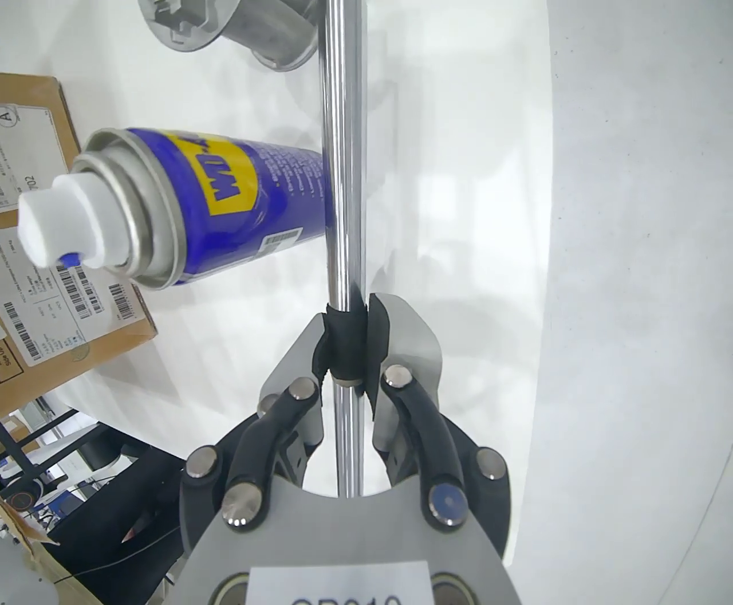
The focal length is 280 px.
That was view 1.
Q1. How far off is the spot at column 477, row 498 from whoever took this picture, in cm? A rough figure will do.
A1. 6 cm.

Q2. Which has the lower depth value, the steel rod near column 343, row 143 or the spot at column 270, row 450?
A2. The spot at column 270, row 450.

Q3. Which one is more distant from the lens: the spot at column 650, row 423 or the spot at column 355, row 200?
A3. The spot at column 650, row 423.

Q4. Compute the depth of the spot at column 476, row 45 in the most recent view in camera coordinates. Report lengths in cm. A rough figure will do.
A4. 10 cm.

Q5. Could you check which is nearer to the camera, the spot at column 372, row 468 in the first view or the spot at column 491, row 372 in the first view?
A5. The spot at column 491, row 372 in the first view.

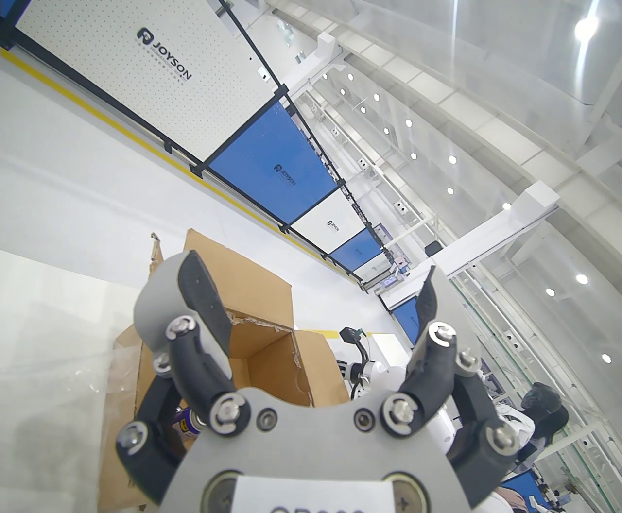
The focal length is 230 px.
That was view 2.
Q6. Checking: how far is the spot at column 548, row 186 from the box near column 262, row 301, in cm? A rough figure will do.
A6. 829 cm.

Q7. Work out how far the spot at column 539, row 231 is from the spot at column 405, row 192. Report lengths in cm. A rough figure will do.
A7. 430 cm.

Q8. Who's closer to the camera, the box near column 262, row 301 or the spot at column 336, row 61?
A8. The box near column 262, row 301.

